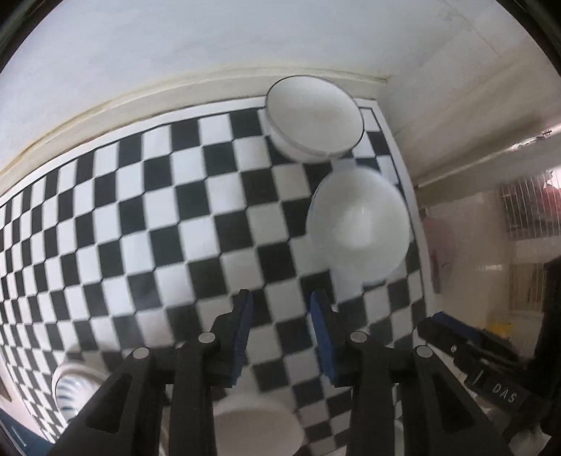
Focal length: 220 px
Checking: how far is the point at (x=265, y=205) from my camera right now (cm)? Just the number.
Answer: 25.9
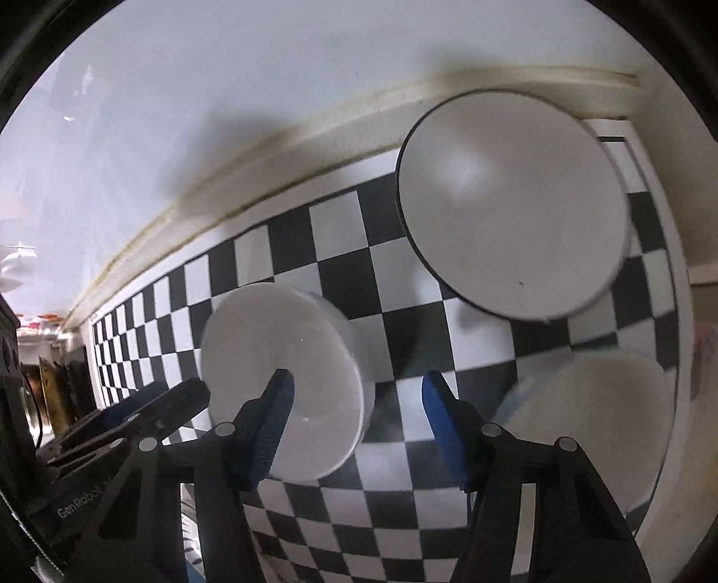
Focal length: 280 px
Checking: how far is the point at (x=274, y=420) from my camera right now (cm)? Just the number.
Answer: 9.2
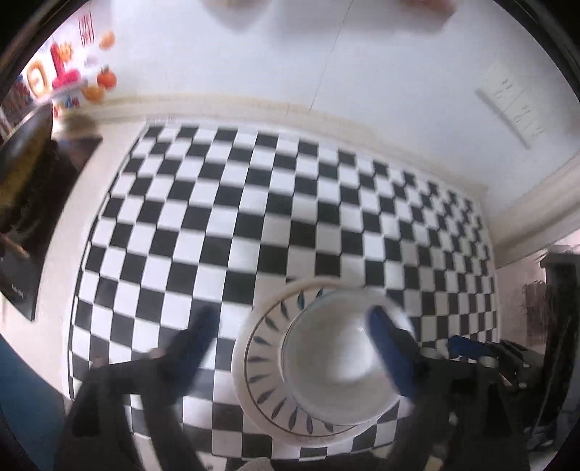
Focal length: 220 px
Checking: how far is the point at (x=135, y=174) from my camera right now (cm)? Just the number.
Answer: 30.1
